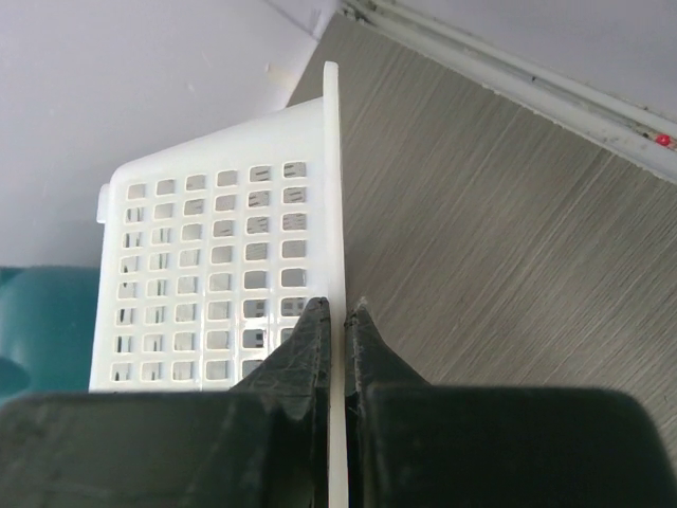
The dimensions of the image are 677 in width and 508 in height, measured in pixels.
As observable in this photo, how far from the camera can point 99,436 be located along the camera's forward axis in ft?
0.11

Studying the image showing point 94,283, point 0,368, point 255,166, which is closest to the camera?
point 255,166

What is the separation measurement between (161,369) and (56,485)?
0.531ft

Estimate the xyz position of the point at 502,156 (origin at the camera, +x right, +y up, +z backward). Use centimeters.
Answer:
(14.0, 8.3, -38.6)

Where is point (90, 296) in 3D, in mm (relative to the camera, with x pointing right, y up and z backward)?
(-265, -46, -494)

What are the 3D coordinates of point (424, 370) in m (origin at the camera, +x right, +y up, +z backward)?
(0.078, -0.105, -0.409)

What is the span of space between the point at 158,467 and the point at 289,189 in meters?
0.14

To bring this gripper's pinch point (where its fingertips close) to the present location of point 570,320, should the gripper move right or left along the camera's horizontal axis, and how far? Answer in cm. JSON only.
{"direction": "right", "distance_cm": 16.8}

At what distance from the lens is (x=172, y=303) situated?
18.1 centimetres

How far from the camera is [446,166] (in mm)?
426

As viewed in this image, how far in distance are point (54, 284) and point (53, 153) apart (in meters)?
0.17

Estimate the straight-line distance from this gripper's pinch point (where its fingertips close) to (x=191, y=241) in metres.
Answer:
0.07

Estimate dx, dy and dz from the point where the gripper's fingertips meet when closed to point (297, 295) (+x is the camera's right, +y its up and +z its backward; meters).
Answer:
(-0.015, 0.005, -0.011)

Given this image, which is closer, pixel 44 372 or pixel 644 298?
pixel 644 298

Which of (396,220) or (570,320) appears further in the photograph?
(396,220)

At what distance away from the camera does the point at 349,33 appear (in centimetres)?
56.5

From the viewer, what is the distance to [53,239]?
0.62m

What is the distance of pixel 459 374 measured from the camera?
15.07 inches

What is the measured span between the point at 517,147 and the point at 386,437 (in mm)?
387

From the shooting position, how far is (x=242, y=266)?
6.72 inches

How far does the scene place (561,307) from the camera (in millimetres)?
332

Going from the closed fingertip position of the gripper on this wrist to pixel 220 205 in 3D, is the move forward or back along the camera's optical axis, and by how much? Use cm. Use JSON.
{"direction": "forward", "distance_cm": 2.7}

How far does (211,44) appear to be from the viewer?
22.27 inches

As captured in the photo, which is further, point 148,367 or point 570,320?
point 570,320

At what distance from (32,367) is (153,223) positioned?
0.35 meters

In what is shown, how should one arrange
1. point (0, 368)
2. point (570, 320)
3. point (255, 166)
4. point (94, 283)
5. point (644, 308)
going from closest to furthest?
point (255, 166) → point (644, 308) → point (570, 320) → point (0, 368) → point (94, 283)

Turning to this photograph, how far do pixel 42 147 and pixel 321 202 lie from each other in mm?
526
